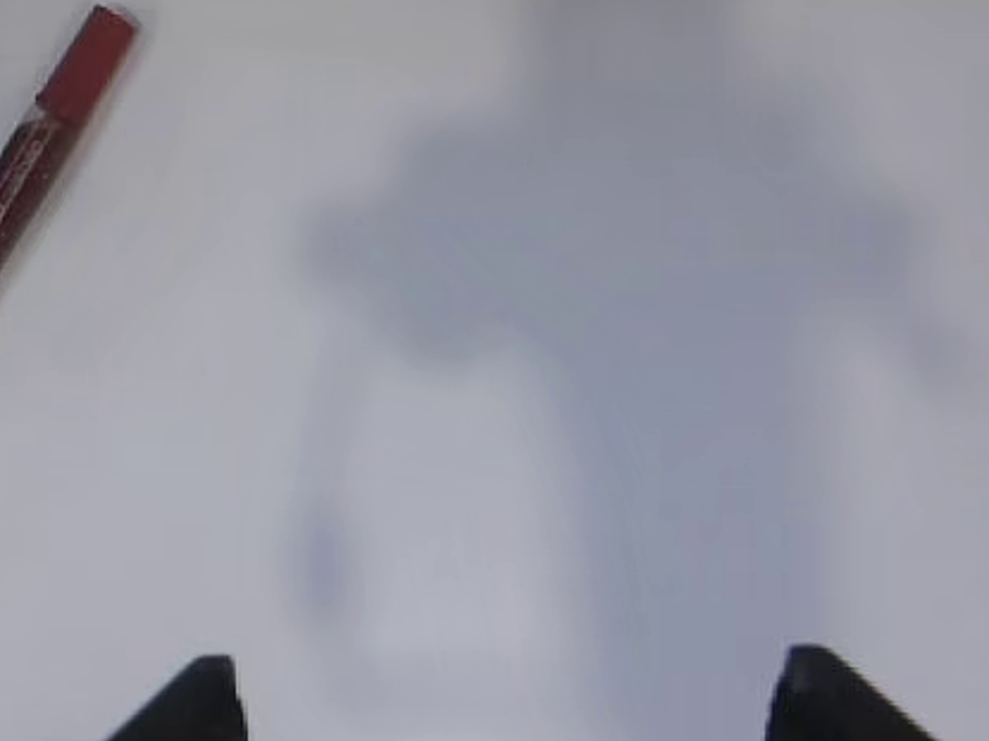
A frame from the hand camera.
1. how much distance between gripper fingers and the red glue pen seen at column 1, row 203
261mm.
